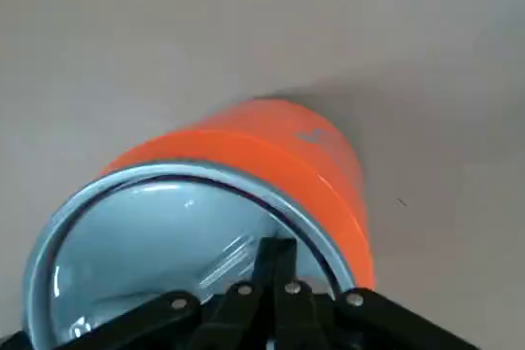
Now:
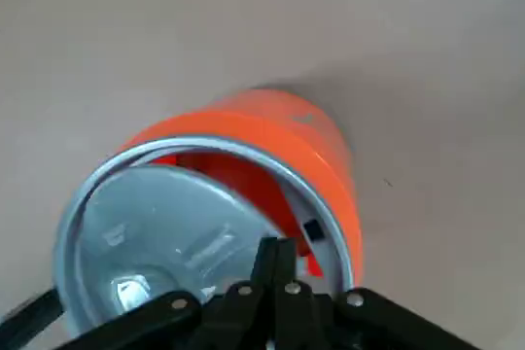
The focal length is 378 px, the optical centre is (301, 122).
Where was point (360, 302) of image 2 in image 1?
on the gripper
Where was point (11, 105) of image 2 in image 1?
[1, 112]
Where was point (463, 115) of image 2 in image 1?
[485, 129]
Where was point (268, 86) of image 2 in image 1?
[274, 95]
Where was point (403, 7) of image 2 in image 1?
[422, 11]
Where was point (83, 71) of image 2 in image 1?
[77, 77]
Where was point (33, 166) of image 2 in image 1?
[24, 177]
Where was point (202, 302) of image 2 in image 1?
on the gripper
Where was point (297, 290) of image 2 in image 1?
on the gripper
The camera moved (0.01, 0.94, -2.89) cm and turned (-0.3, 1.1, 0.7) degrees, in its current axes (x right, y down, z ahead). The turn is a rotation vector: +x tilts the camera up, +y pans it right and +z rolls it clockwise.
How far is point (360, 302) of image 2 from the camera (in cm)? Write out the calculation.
Match in image 1: it moves with the camera, so can't triangulate
Depth ≈ 10.0 cm
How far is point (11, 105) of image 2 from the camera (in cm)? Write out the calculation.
Match in image 1: (1, 112)
Lens distortion: small
Without the rotation = (1, 112) rotated by (0.3, -1.1, -0.7) degrees = (-11, 114)
Shift in x = -11 − 11 = -22 px
Pixels from centre = -11 − 301 = -312 px
Depth = (focal length × move right − pixels from centre × move ahead) ÷ shift = (378 × 0.01 − (-312) × (-2.89)) ÷ (-22) = (3.78 − 901.68) ÷ (-22) = -897.9 ÷ (-22) = 40.8 cm
